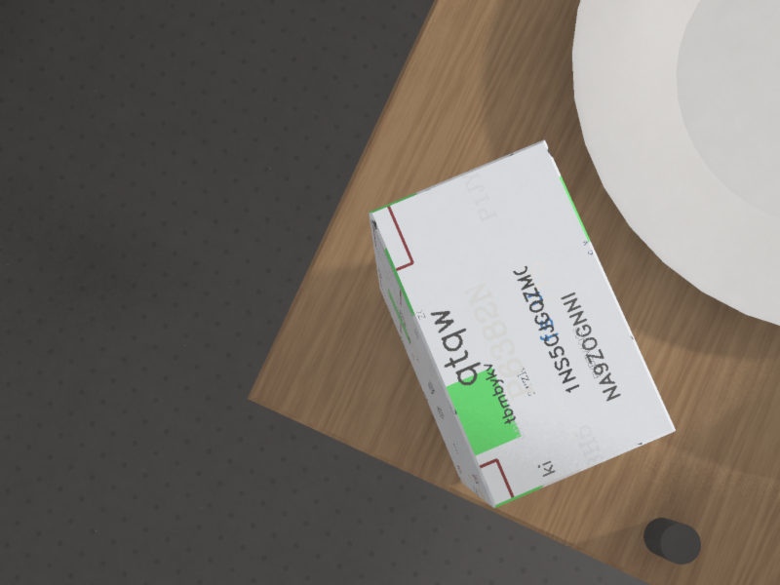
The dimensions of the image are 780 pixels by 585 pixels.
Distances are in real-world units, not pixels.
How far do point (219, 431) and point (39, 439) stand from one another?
0.208 m

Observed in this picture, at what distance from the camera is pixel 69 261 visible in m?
1.272

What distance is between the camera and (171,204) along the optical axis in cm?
128.0

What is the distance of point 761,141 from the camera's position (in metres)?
0.481

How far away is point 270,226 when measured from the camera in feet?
4.184

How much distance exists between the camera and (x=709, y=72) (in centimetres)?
48.5

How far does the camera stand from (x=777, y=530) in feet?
1.517

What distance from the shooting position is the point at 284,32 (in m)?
1.306

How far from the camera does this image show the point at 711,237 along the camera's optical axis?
0.466 m

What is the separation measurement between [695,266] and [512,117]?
0.105 meters

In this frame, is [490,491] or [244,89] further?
[244,89]

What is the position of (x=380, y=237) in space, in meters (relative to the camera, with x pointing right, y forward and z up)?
(-0.003, 0.311, 0.016)

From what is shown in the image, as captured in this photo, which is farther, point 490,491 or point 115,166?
point 115,166

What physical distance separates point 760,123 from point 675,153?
4.2 cm

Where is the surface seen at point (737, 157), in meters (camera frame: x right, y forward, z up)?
(0.154, 0.480, 0.060)

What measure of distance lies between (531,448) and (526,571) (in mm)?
964
